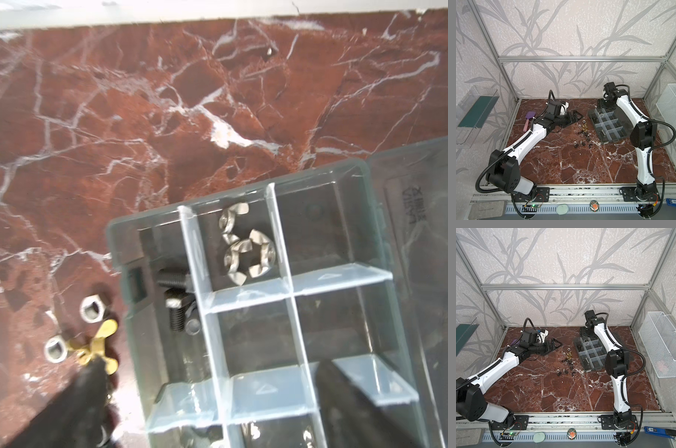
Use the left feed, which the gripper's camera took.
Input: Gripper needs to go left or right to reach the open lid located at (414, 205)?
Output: right
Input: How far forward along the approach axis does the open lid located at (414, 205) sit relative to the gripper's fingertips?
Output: 5.2 inches
